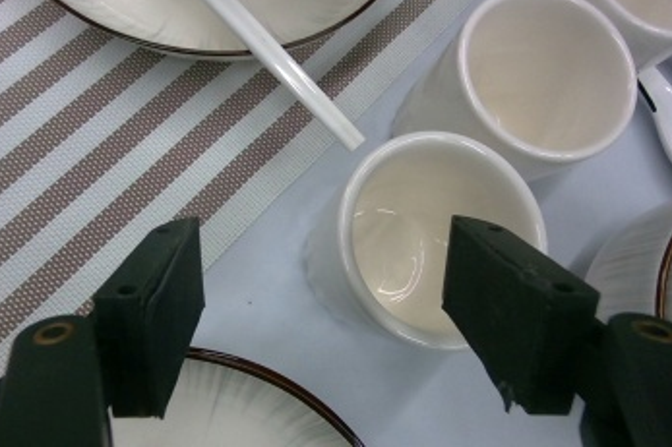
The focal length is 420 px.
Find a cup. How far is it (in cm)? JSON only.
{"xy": [527, 88], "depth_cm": 17.6}
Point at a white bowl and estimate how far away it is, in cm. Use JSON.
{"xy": [153, 14], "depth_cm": 18.6}
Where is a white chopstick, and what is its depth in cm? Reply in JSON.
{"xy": [268, 51], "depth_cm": 15.7}
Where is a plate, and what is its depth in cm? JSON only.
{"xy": [237, 405], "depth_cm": 14.4}
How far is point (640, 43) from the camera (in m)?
0.148
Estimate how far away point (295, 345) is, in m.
0.174
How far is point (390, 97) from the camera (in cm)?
20.4
